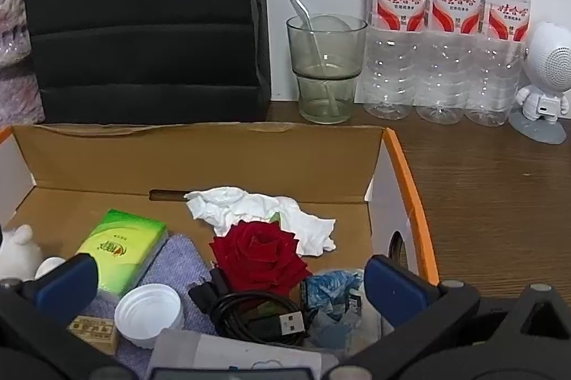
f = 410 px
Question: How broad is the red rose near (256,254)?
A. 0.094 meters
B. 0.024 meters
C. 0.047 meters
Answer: C. 0.047 meters

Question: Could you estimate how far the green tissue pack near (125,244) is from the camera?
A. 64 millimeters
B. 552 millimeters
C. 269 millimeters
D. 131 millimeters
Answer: C. 269 millimeters

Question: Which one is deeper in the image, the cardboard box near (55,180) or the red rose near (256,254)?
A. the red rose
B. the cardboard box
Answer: B. the cardboard box

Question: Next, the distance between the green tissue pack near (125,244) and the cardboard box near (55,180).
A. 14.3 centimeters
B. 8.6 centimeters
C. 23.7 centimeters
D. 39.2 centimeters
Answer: A. 14.3 centimeters

